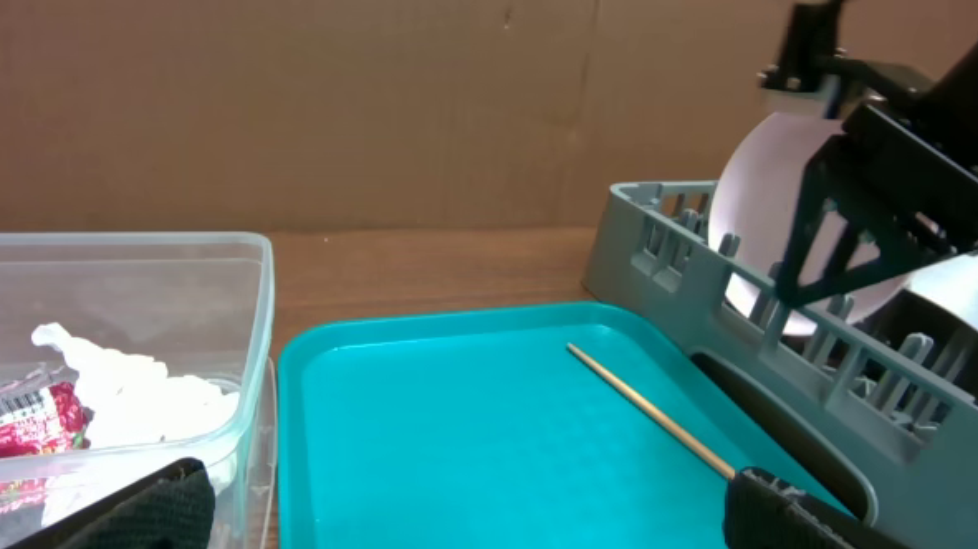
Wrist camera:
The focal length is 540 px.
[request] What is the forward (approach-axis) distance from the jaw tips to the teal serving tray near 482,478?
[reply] 6.4 in
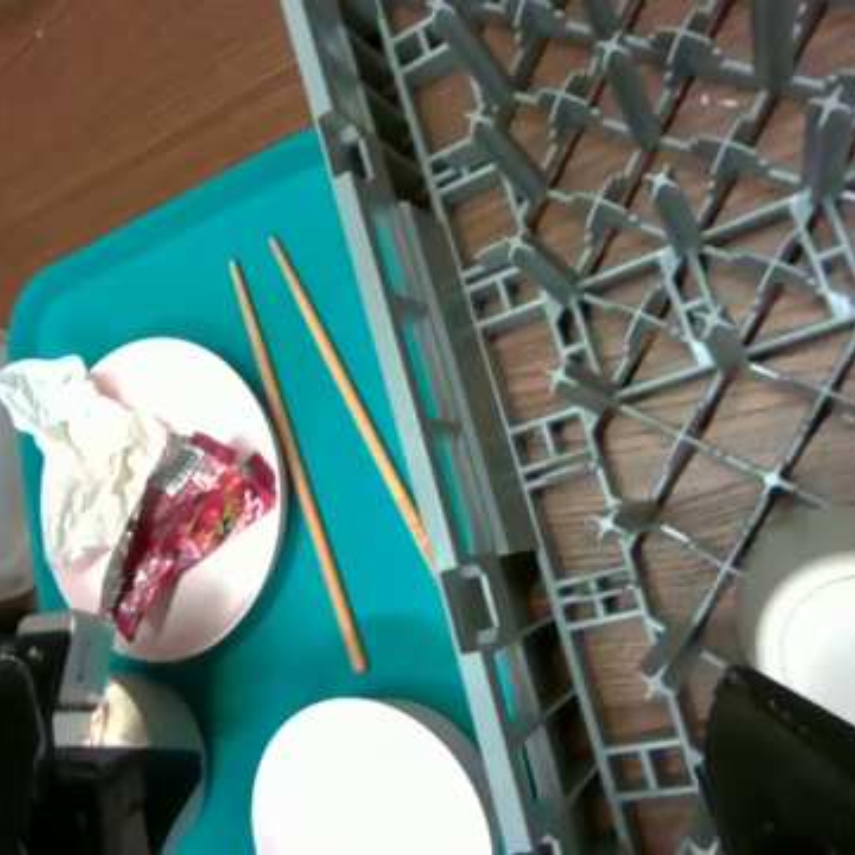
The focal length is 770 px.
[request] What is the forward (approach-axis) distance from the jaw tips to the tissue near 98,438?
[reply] 13.6 in
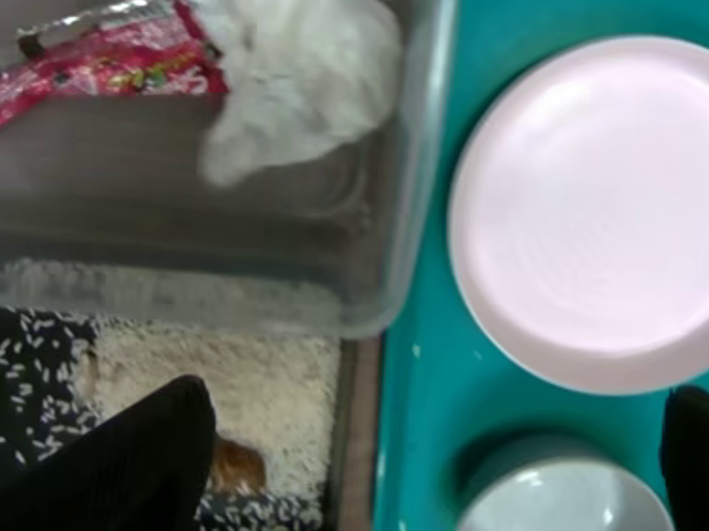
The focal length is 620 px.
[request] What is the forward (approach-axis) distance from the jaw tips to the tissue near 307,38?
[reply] 7.9 in
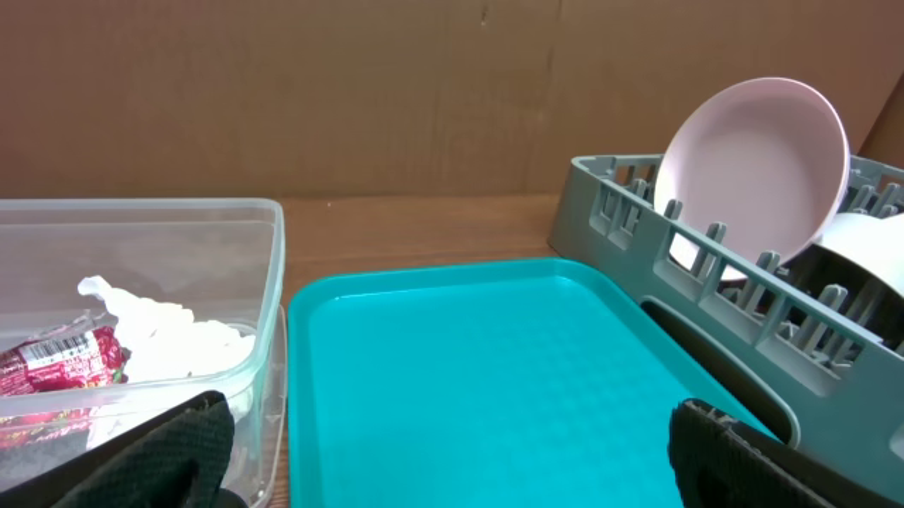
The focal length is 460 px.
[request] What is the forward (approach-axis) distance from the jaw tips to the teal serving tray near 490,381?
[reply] 7.4 in
